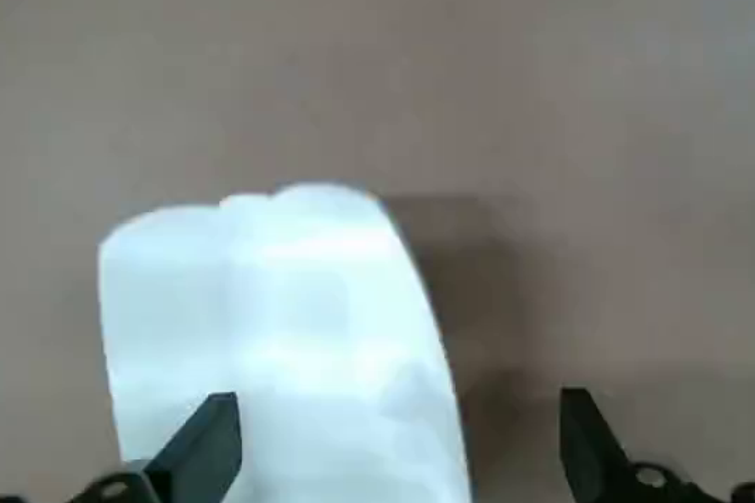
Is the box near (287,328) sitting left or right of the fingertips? Left
